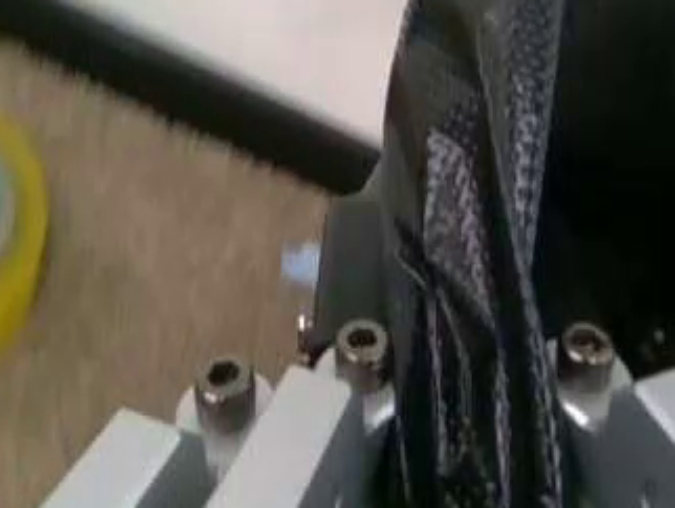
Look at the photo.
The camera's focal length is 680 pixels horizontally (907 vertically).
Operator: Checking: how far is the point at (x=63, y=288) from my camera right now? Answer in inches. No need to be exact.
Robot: 17 inches
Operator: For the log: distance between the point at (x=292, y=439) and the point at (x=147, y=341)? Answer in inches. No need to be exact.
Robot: 15 inches
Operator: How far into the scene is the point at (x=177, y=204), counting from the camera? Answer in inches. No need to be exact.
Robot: 19 inches
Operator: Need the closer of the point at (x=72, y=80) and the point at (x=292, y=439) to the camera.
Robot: the point at (x=292, y=439)
